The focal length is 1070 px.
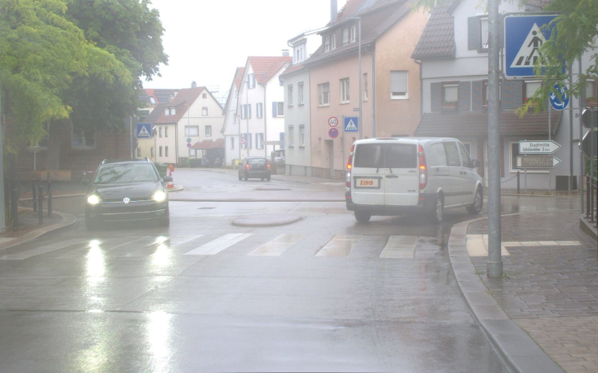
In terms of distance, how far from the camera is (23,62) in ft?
76.2

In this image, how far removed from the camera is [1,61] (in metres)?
23.1

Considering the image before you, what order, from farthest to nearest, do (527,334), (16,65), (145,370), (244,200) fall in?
(244,200), (16,65), (527,334), (145,370)

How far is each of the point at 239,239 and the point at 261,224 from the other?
118 inches

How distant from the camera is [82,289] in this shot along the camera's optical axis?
12.5 metres

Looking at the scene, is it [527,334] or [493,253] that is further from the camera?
[493,253]

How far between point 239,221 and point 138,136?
2805cm

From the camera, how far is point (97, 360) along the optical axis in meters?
8.10

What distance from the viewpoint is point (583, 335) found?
8.84m

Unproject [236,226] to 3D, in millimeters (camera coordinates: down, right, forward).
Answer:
(891, -1239, 22018)

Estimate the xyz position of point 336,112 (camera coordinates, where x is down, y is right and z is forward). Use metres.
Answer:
(-4.12, 2.36, 63.08)

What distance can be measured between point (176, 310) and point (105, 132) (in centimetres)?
4053

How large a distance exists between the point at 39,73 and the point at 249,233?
645cm

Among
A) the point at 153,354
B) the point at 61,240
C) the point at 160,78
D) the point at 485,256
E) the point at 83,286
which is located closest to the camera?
the point at 153,354

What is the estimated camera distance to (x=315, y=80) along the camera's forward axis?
6858cm

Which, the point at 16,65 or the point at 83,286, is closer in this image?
the point at 83,286

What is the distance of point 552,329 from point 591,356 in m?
1.36

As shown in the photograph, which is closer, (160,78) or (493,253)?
(493,253)

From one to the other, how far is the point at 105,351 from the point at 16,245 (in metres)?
11.1

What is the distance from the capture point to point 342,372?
25.2 feet

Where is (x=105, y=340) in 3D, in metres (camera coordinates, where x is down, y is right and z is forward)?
(1.32, -1.61, 8.97)

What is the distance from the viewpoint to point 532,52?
13.0 metres

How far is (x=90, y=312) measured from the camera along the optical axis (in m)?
10.5
